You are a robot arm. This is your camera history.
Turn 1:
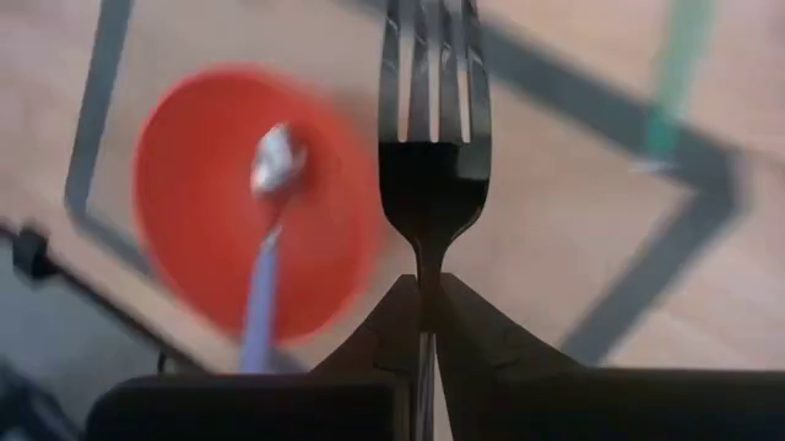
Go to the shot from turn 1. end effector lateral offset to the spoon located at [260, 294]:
Left by 82 millimetres
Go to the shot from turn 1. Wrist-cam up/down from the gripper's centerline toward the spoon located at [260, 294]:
Down
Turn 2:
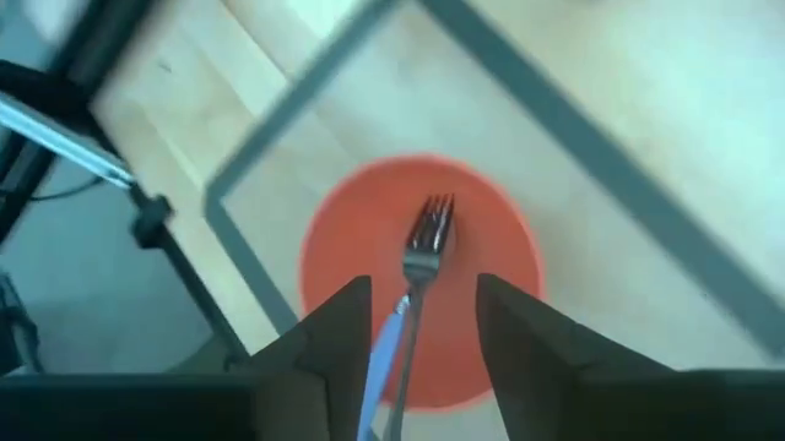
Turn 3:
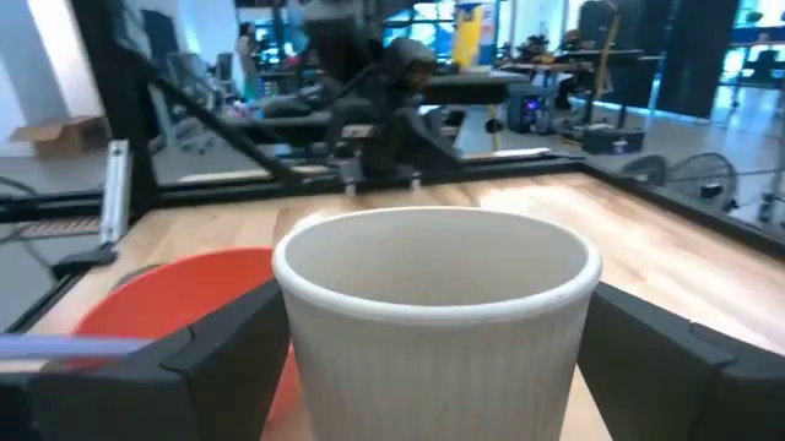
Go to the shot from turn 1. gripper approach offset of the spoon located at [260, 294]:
95 millimetres
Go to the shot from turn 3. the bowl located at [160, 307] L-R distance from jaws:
Left by 171 millimetres
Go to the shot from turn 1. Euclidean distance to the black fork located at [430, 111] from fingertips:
47 millimetres
